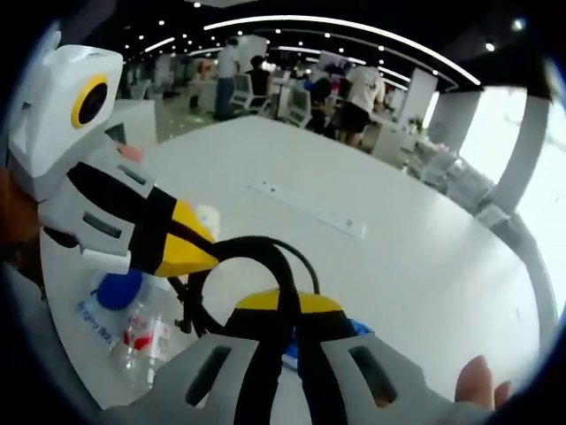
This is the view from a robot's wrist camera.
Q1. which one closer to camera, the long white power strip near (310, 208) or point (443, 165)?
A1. the long white power strip near (310, 208)

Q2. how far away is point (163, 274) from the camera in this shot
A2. approximately 0.090 meters

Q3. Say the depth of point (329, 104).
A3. approximately 2.315 meters

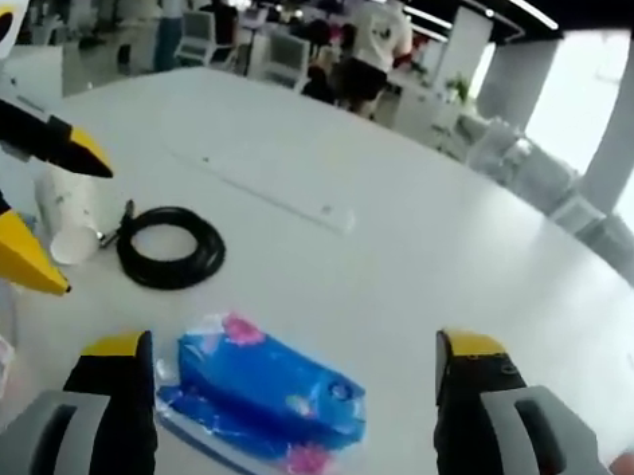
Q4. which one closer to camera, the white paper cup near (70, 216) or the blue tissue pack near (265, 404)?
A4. the blue tissue pack

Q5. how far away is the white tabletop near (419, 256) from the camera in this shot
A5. approximately 0.380 meters

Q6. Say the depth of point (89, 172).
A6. approximately 0.155 meters

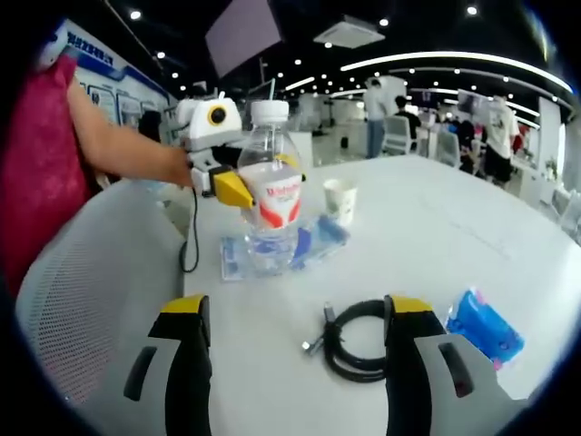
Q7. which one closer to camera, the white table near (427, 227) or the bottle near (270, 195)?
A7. the bottle

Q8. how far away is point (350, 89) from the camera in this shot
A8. approximately 4.389 meters

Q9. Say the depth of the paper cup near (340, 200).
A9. approximately 0.356 meters

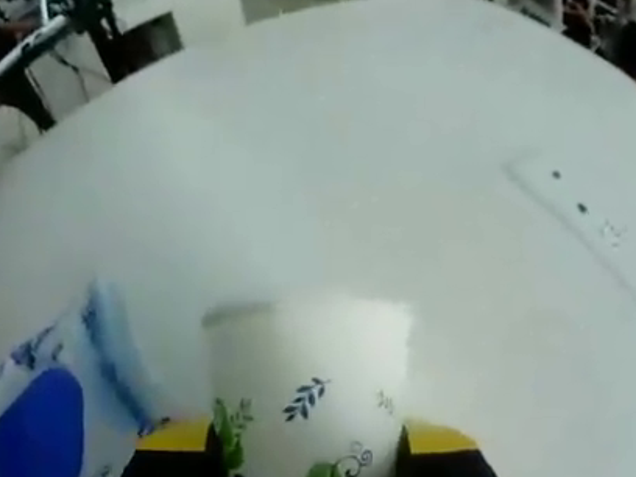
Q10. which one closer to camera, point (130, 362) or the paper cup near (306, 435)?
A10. the paper cup near (306, 435)

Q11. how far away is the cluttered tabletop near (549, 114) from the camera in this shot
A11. approximately 0.259 meters

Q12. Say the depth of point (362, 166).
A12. approximately 0.217 meters

